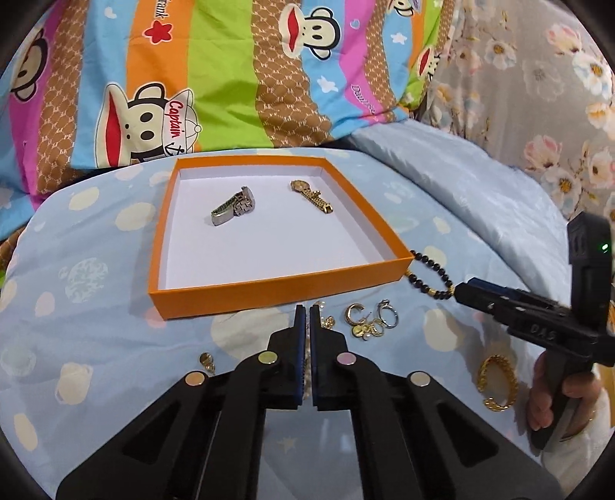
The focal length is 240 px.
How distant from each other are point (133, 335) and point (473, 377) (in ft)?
0.880

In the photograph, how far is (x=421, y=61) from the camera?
0.697 metres

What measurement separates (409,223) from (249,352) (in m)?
0.257

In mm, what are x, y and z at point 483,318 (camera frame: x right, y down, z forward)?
(190, 74, 196)

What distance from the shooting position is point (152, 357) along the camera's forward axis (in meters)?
0.118

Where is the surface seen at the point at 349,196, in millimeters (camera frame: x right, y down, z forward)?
(50, -64, 274)

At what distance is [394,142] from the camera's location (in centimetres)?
48.0

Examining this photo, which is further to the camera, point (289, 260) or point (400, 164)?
point (400, 164)

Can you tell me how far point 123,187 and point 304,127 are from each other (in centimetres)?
36.5

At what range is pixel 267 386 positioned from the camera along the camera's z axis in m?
0.066

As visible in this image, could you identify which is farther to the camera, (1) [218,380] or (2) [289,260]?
(2) [289,260]

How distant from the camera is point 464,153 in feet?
2.307

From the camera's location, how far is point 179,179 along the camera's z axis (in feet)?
0.847

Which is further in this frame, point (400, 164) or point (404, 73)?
point (404, 73)

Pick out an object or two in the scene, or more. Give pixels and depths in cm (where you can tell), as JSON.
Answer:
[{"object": "silver watch", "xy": [235, 208], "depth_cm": 23.0}, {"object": "orange tray", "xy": [277, 287], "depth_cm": 15.3}, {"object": "gold watch", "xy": [311, 196], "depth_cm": 28.2}, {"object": "blue spotted sheet", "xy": [96, 319]}]

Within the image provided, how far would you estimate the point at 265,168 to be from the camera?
299 mm

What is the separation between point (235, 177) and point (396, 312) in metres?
0.246

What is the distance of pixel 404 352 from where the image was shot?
0.159 m
